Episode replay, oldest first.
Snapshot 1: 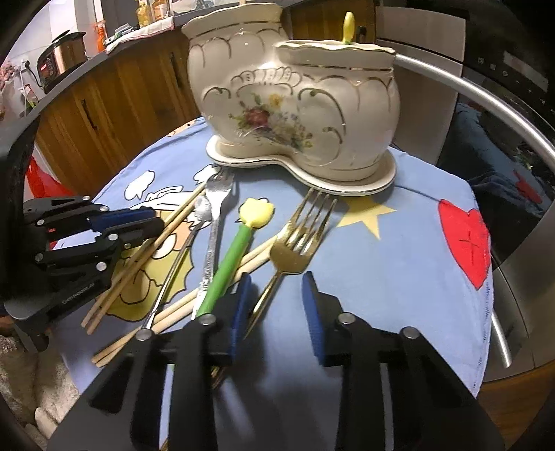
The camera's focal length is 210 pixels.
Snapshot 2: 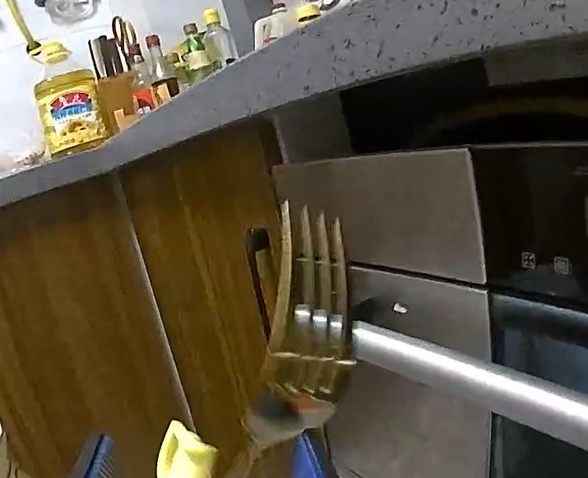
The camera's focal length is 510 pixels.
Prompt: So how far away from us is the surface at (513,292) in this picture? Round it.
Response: I'd estimate 25 cm.

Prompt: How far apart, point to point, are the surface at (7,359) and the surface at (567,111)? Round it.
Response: Roughly 81 cm.

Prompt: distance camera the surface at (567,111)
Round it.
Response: I'd estimate 29 cm.

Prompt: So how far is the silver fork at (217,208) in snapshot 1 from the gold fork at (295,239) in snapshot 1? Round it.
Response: Straight line: 7 cm.

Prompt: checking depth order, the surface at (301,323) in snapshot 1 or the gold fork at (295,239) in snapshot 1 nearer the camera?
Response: I'd say the surface at (301,323) in snapshot 1.

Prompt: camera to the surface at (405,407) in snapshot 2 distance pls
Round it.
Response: It's roughly 35 cm from the lens.

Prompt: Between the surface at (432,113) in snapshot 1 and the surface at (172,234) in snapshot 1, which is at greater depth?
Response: the surface at (432,113) in snapshot 1

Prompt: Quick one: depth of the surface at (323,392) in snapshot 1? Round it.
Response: 8 cm or so.

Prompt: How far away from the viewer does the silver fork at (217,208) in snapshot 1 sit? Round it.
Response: Maybe 16 cm.

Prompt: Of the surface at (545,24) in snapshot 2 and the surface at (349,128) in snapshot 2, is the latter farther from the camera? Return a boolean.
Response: True

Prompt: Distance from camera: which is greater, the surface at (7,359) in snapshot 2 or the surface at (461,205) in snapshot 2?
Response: The surface at (7,359) in snapshot 2 is more distant.

